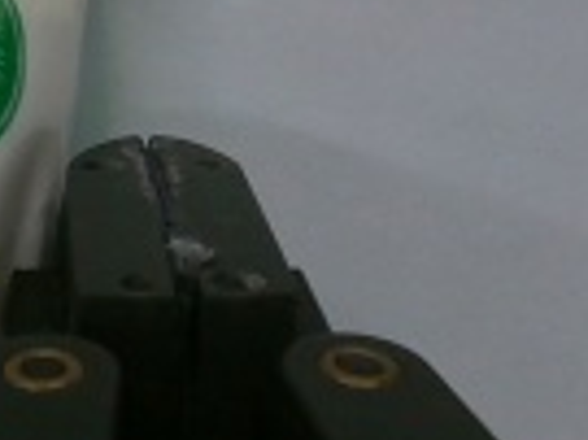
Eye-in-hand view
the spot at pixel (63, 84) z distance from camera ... 11.4 cm
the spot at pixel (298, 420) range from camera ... 7.2 cm
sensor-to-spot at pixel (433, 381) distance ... 7.6 cm
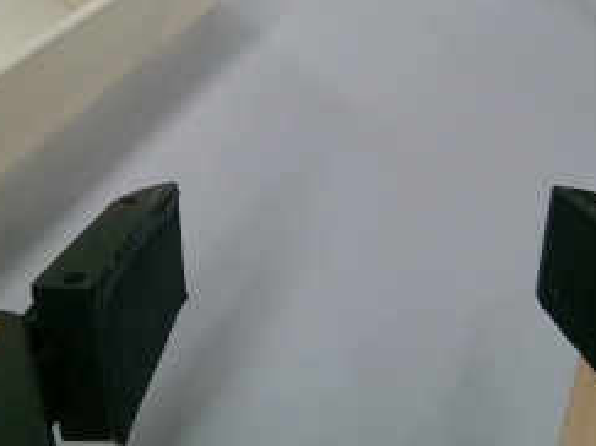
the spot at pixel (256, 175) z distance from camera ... 18.7 cm
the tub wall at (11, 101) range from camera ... 13.0 cm
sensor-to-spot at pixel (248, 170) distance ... 18.6 cm
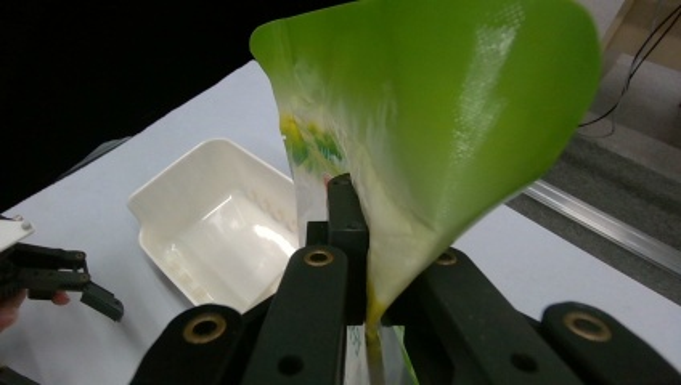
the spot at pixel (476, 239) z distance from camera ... 40.4 cm
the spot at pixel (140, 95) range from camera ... 115.3 cm
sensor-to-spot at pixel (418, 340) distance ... 7.4 cm
